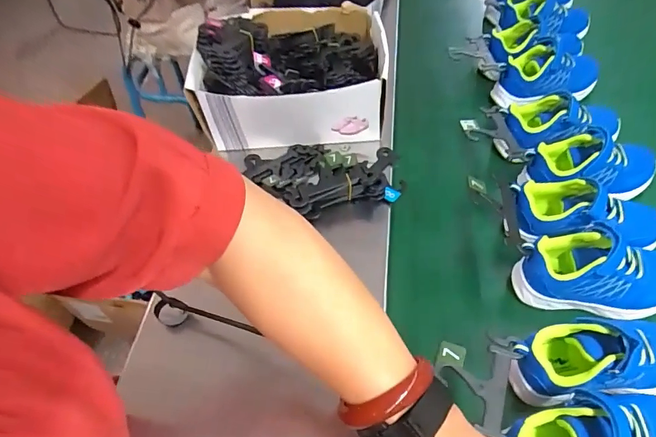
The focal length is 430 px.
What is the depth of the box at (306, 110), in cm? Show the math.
Opposite edges: (185, 78), (387, 77)
True span ≈ 27.3 cm
Span in the image = √((387 - 185)² + (78 - 77)²) = 202 px
Depth = focal length · true span / span in the image = 430 · 27.3 / 202 = 58.1 cm
